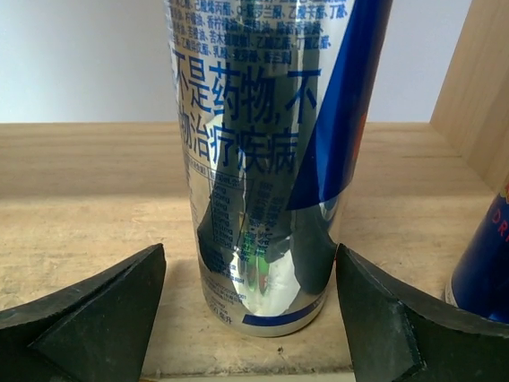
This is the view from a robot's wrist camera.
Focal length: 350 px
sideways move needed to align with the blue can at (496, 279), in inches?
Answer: right 3.1
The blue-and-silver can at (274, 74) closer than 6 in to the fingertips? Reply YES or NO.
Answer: YES
